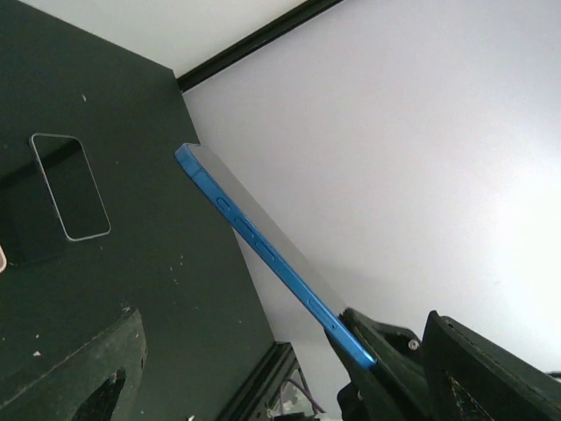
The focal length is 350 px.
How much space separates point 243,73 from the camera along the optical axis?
836 millimetres

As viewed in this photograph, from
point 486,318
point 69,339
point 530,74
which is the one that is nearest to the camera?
point 69,339

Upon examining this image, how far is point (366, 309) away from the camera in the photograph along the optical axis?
807mm

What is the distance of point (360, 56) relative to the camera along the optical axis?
2.464ft

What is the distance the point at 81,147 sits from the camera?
49.6 centimetres

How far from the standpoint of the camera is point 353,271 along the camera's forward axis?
806 millimetres

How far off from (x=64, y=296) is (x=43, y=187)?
5.41 inches

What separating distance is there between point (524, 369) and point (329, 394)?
0.916m

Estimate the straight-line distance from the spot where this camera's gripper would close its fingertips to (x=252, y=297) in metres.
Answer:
0.730

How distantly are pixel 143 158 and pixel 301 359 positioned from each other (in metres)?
0.614

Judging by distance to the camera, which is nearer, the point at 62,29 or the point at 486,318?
the point at 62,29

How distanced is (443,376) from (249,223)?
0.313 ft

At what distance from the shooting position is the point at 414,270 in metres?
0.765

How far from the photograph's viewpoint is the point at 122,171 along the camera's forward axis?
0.566m

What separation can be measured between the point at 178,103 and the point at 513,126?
2.359 ft

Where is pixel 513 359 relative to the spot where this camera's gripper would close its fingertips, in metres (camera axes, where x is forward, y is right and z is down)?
(-0.030, 0.044, -0.005)

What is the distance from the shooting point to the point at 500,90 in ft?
2.222

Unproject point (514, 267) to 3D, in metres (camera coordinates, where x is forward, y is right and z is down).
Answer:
(0.703, 0.481, 0.113)

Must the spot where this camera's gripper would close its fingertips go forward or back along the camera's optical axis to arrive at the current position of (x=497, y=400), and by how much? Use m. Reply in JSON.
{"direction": "back", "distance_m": 0.033}

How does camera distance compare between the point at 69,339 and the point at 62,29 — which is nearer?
the point at 69,339

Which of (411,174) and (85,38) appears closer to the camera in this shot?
(85,38)

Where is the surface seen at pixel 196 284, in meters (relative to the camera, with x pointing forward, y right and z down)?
(0.640, -0.158, 0.133)

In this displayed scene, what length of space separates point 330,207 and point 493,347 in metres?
0.738

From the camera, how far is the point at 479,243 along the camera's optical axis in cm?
71.8

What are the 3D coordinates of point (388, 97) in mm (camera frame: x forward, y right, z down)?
(742, 231, -249)

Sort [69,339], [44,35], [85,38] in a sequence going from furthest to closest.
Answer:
[85,38], [44,35], [69,339]

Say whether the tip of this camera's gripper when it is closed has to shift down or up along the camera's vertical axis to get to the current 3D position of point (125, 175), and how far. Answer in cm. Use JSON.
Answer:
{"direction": "up", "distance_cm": 9.5}
